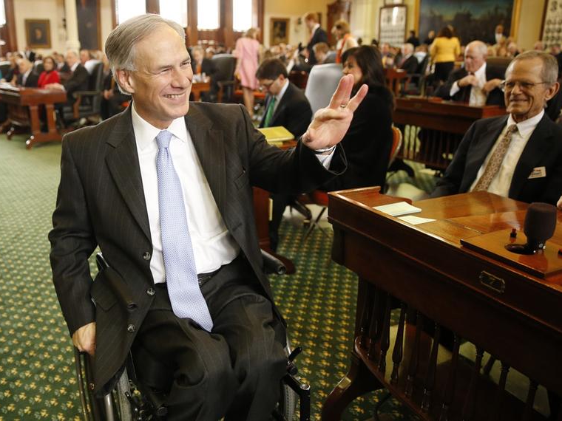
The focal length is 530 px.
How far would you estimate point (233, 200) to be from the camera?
163cm

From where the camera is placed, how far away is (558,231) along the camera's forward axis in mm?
1576

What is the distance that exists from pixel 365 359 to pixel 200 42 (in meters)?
19.8

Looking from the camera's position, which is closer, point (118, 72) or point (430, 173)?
point (118, 72)

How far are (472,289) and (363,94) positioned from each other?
59 centimetres

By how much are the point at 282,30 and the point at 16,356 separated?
2056 centimetres

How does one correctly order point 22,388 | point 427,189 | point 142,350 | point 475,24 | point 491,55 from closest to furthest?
point 142,350 → point 22,388 → point 427,189 → point 491,55 → point 475,24

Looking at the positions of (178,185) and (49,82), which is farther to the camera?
(49,82)

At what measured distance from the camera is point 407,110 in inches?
210

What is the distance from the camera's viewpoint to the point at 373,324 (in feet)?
5.99

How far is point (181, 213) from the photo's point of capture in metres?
1.60

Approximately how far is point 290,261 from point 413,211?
5.93 feet

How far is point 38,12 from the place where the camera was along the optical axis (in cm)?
1778

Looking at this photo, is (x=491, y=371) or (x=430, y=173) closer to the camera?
(x=491, y=371)

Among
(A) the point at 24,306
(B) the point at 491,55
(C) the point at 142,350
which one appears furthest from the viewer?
(B) the point at 491,55

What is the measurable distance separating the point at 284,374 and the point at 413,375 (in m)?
0.45

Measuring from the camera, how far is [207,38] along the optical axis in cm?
2044

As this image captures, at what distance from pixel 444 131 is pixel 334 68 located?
1.31 m

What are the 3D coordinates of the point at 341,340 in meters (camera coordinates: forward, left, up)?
(2.60, -0.29, -0.63)

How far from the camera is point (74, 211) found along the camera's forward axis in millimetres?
1612

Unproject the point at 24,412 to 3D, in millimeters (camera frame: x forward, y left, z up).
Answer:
(2094, 1006, -792)

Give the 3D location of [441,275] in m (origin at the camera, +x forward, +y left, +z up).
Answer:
(1.39, -0.41, -0.17)

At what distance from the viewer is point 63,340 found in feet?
8.61
